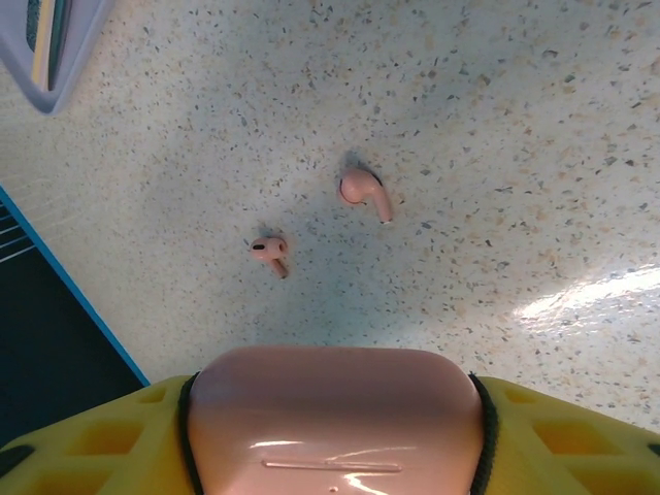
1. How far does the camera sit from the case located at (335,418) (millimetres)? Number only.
72
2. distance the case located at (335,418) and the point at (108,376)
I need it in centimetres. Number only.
65.5
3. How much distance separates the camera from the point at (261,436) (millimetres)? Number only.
72
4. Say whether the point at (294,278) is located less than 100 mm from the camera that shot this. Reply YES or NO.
NO
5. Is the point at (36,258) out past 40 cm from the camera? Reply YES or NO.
YES
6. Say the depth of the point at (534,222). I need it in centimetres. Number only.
16.3
